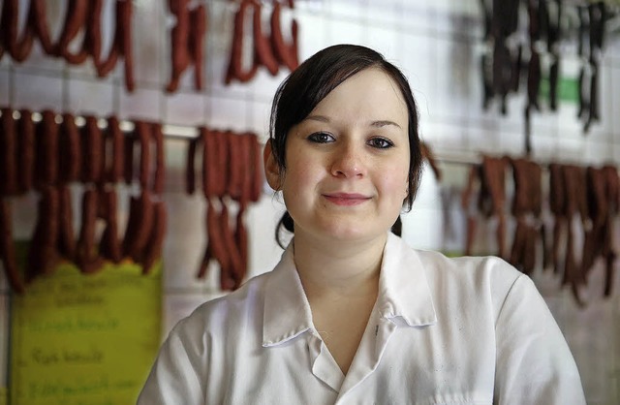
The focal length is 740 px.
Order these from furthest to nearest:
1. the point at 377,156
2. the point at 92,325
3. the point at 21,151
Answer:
the point at 92,325 → the point at 21,151 → the point at 377,156

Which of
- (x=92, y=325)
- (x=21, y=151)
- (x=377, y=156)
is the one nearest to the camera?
(x=377, y=156)

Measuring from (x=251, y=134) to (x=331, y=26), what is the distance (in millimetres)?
902

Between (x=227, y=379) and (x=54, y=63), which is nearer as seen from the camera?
(x=227, y=379)

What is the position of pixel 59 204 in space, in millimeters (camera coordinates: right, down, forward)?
(-801, 8, 2367)

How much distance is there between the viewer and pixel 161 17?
2996mm

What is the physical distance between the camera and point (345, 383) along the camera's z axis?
1.30m

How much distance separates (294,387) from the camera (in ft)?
4.43

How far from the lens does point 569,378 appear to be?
4.16 ft

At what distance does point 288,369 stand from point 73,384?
5.34 ft

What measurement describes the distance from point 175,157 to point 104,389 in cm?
93

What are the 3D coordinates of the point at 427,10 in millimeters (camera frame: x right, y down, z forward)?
(563, -920, 3541)

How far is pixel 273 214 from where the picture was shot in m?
3.17

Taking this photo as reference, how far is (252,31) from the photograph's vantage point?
2.77 meters

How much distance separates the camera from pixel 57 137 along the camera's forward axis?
2.37 meters

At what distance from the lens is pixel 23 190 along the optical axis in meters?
2.33

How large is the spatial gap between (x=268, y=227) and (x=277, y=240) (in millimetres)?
1544

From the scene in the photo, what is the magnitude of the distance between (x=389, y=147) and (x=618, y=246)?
3.00 metres

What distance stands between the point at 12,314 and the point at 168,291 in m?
0.58

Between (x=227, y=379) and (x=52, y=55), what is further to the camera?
(x=52, y=55)

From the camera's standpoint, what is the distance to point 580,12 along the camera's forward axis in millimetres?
3391

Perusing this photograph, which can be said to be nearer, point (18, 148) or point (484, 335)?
point (484, 335)

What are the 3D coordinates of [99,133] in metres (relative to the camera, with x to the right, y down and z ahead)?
(-0.69, -0.23, 2.42)
